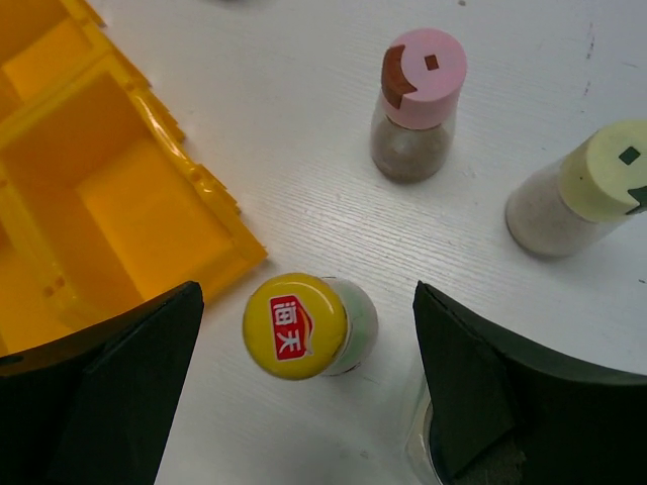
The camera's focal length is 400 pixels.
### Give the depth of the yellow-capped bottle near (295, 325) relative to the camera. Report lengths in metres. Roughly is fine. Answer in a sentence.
It's 0.12 meters away.

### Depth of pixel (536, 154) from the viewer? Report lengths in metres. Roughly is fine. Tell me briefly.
Around 0.31 meters.

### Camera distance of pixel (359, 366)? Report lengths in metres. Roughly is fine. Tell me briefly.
Around 0.30 meters.

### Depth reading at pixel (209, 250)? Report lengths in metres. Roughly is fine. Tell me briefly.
Maybe 0.33 meters.

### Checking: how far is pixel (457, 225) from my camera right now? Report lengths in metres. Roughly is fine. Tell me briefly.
Estimated at 0.31 meters.

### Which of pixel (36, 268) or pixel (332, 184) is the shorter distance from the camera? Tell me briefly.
Pixel (36, 268).

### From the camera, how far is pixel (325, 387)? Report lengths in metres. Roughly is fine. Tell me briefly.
Somewhere near 0.30 meters.

